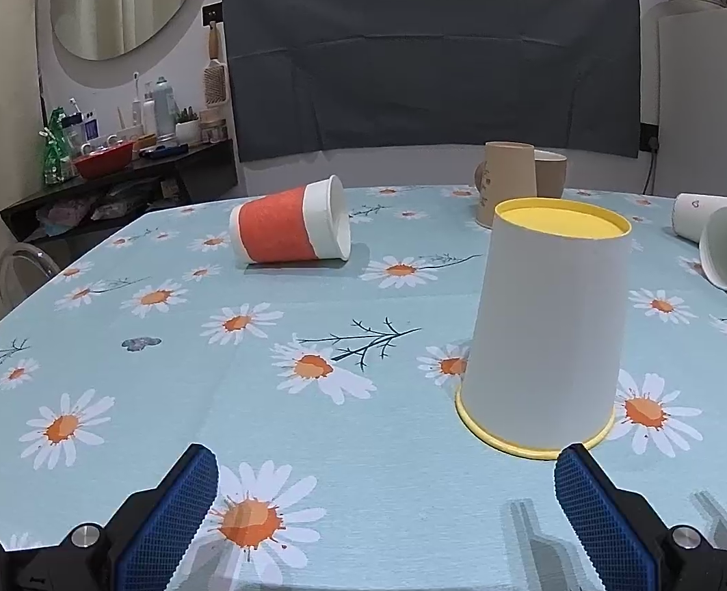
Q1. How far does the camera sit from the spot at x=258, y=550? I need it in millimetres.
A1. 123 millimetres

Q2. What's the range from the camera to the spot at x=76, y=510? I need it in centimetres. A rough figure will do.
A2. 13 centimetres

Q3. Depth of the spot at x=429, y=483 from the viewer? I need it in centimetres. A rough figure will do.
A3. 15 centimetres

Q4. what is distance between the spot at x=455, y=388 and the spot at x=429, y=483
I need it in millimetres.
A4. 60 millimetres

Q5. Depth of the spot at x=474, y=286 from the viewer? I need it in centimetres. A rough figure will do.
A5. 30 centimetres

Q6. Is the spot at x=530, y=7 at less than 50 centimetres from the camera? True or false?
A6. false

